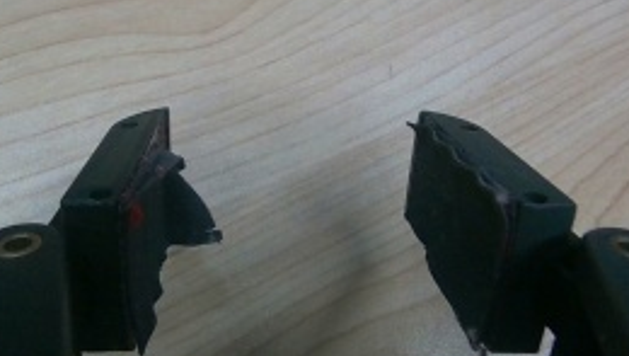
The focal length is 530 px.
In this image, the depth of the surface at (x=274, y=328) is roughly 11.3cm.
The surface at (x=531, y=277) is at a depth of 7.9cm.
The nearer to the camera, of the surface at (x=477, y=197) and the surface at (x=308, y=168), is the surface at (x=477, y=197).
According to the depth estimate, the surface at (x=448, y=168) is 8.9cm from the camera.
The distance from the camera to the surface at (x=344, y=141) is 13.4cm.
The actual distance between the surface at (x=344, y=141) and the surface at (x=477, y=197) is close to 5.6cm.
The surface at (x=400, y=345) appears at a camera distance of 11.6cm.
